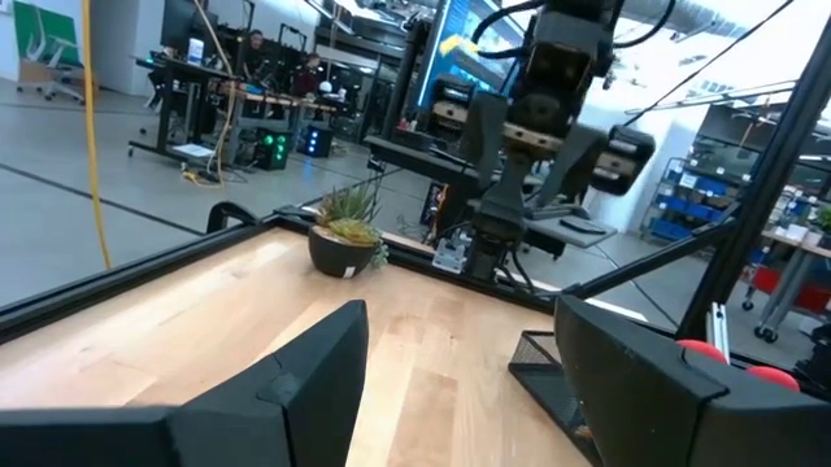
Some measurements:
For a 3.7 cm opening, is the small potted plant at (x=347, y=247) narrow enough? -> No.
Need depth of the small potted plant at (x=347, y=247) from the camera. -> 22.7 in.
